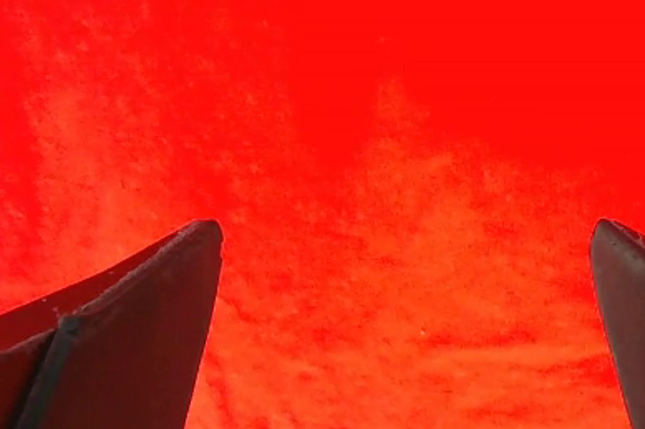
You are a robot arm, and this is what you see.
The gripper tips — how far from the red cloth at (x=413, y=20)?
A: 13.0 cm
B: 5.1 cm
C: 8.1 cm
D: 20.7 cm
C: 8.1 cm
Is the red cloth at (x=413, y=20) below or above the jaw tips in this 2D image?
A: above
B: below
A: above
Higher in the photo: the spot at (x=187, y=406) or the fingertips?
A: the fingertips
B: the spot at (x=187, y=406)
A: the fingertips
